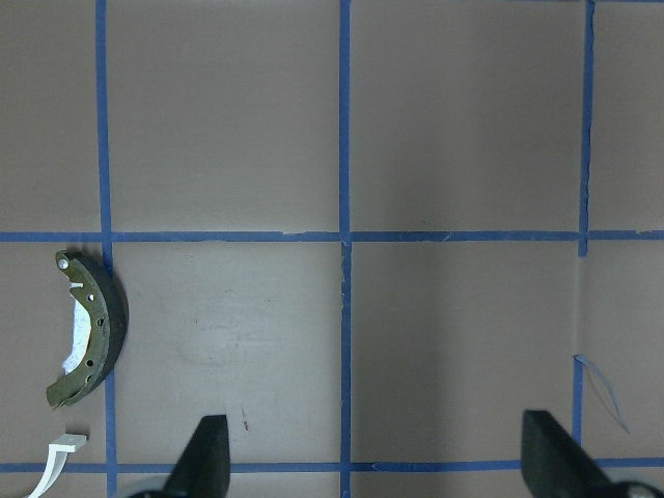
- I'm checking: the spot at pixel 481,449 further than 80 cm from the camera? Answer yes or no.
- No
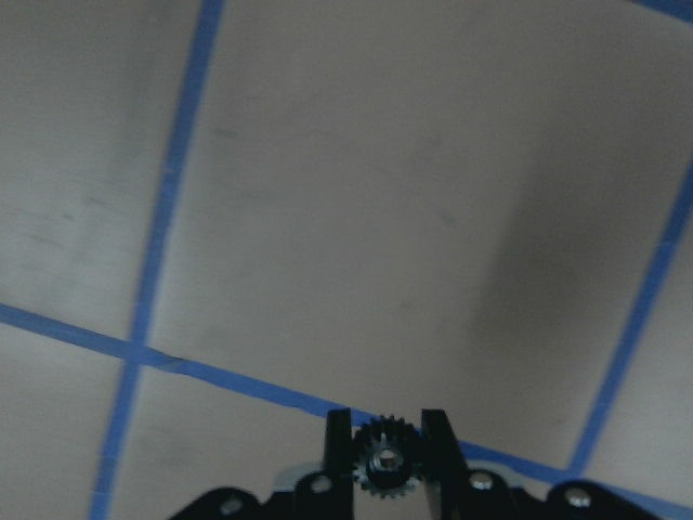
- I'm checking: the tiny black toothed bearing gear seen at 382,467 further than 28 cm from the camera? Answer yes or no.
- No
